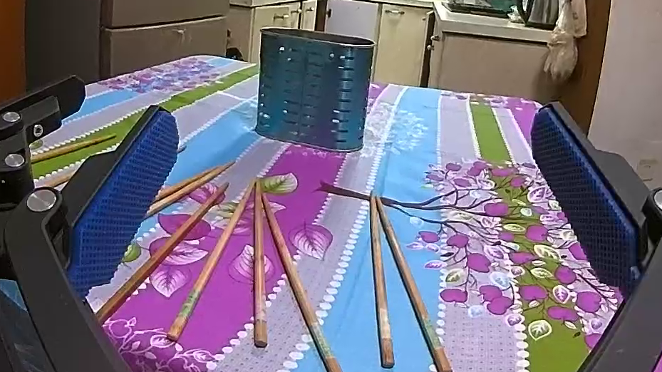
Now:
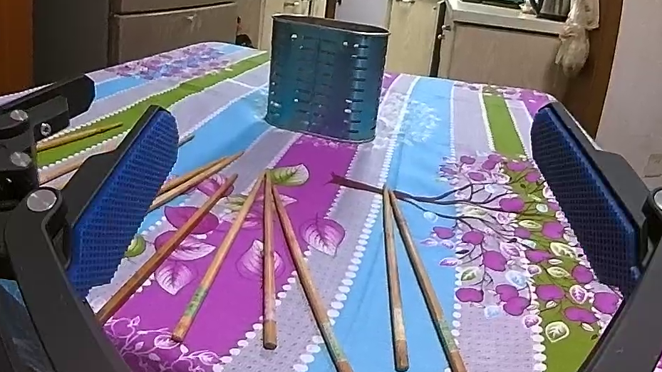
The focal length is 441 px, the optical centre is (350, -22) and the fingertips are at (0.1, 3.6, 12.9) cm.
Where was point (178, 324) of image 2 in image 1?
[173, 325]
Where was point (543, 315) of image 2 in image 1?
[526, 314]
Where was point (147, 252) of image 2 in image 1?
[142, 257]
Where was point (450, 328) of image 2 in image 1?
[435, 326]
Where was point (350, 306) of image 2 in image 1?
[338, 307]
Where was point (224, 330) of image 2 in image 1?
[217, 330]
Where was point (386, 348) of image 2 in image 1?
[372, 345]
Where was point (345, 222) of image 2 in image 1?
[333, 228]
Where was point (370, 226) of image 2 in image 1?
[358, 232]
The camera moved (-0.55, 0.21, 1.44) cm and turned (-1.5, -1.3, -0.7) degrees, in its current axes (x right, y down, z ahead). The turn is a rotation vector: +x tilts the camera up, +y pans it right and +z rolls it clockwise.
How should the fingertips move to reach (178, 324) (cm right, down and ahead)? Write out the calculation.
In image 1: (173, 325)
Lens distortion: significant, but it mostly cancels in the depth
With the camera's turn undone = (173, 325) rotated by (1.5, 1.3, 0.7) degrees = (184, 302)
Disparity in y = 302 - 324 = -22 px
Pixels from centre = 302 - (-22) = 324 px
Depth = (focal length × move down - pixels from centre × move ahead) / disparity = (441 × 0.21 - 324 × 1.44) / (-22) = (92.61 - 466.56) / (-22) = -373.95 / (-22) = 17.0 cm
Right of the camera ≈ -9.4 cm
Down from the camera ≈ 18.9 cm
From the fingertips = (right, down, depth) - fingertips = (-9.4, 18.9, 17.0) - (0.1, 3.6, 12.9) = (-9.5, 15.3, 4.1) cm
Between the fingers? no
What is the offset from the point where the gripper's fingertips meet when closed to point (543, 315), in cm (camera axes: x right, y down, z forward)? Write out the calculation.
In image 1: (526, 314)
Lens distortion: too large to triangulate
Depth by eye ≈ 20.7 cm
Right of the camera ≈ 12.8 cm
Down from the camera ≈ 22.4 cm
From the fingertips = (right, down, depth) - fingertips = (12.8, 22.4, 20.7) - (0.1, 3.6, 12.9) = (12.7, 18.8, 7.8) cm
Between the fingers? no
